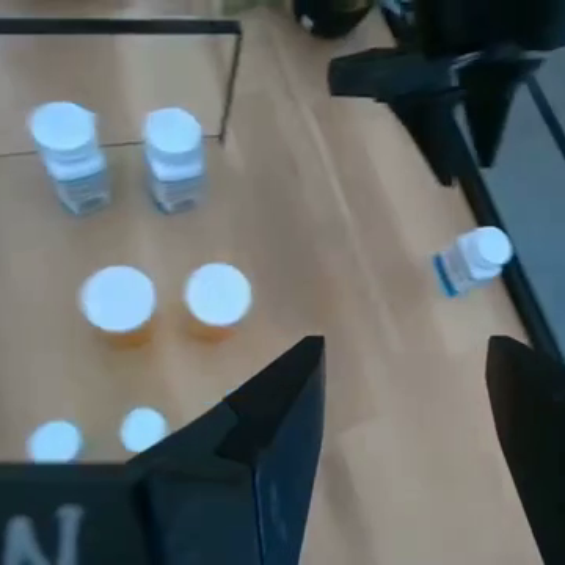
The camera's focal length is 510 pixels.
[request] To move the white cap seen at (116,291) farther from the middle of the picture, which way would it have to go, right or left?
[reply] left
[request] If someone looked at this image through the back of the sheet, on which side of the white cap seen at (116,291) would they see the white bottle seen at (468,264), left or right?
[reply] left
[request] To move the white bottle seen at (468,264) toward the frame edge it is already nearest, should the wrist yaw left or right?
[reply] left
